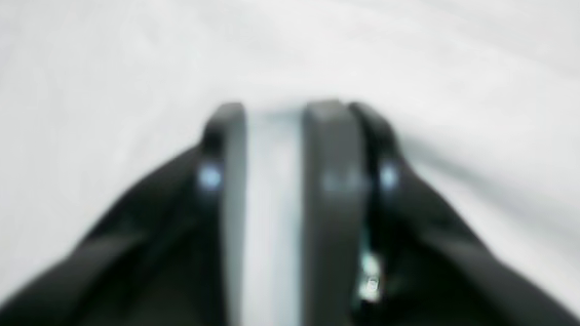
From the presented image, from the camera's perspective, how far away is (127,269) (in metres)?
0.08

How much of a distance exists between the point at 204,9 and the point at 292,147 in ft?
0.13

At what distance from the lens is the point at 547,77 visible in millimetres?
111

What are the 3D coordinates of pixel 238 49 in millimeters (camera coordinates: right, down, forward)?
(-12, -26, 126)

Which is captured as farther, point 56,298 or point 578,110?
point 578,110

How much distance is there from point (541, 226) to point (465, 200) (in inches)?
0.59

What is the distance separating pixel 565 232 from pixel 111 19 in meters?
0.11

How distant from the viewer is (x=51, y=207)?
129 mm

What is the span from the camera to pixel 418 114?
0.380ft

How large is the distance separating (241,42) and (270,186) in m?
0.04

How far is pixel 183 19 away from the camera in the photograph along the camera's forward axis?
12.9cm

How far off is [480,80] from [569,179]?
0.03m

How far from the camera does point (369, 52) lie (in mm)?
120

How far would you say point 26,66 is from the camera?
5.28 inches

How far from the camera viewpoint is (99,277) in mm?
72

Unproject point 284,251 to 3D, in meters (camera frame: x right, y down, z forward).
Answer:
(-0.001, 0.018, 0.112)

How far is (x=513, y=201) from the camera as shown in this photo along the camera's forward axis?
0.11m

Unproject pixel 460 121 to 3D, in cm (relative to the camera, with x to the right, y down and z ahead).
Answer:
(3.5, -0.8, 11.4)

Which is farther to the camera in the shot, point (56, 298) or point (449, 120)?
point (449, 120)

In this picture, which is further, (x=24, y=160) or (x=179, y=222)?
(x=24, y=160)

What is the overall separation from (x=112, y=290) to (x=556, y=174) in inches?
3.34
